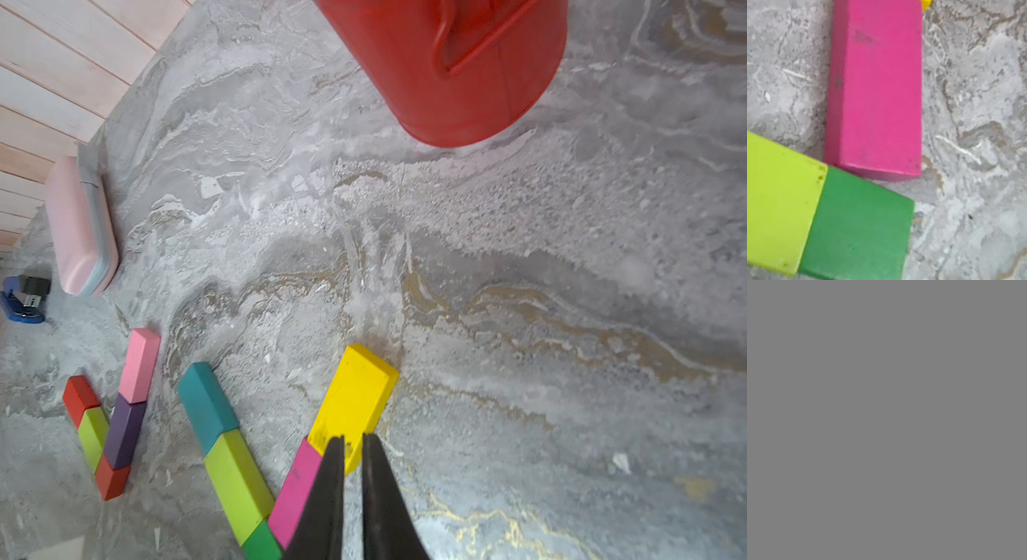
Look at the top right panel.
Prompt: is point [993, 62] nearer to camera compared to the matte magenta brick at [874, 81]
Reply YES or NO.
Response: NO

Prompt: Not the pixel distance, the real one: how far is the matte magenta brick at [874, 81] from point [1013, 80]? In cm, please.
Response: 8.0 cm

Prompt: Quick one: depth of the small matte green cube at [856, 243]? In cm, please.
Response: 9.0 cm

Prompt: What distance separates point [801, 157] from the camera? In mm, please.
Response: 87 mm

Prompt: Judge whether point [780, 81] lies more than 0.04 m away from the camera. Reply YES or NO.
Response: YES

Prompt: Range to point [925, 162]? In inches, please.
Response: 4.9 in

